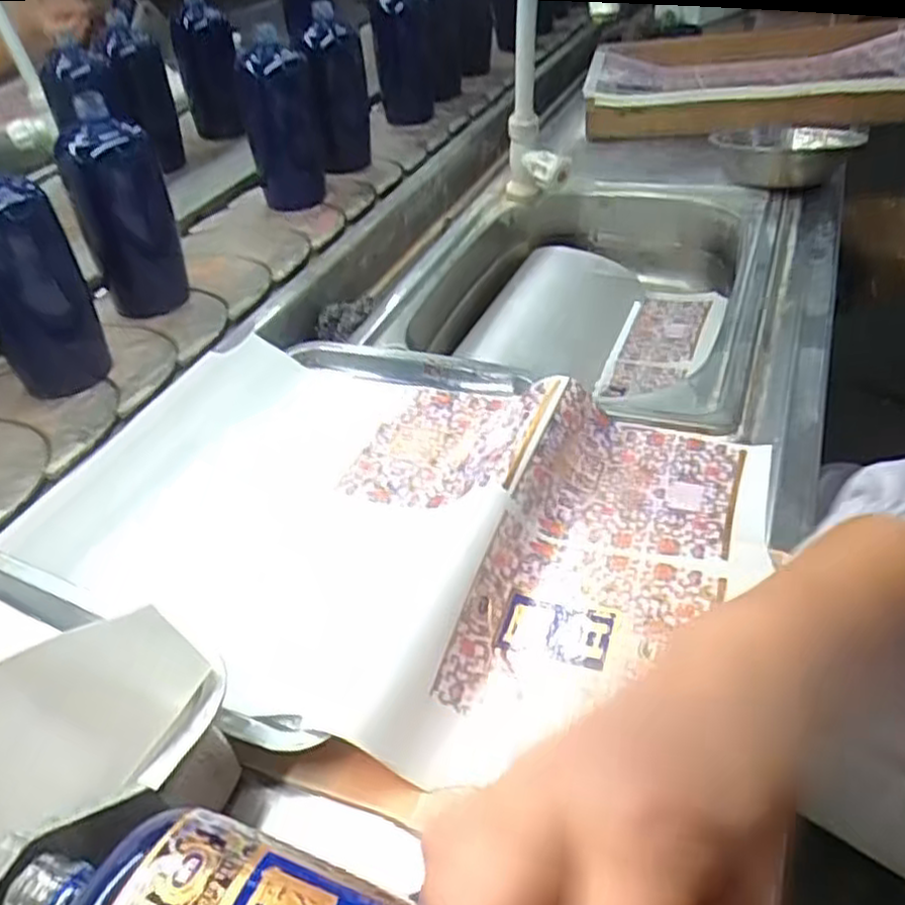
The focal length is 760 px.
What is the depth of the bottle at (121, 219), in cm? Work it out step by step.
Opposite edges: (82, 92), (163, 315)
Real size ≈ 22.3 cm
Size in pixels = √((163 - 82)² + (315 - 92)²) = 237 px
Distance = focal length × real size / size in pixels = 760 × 22.3 / 237 = 71.5 cm
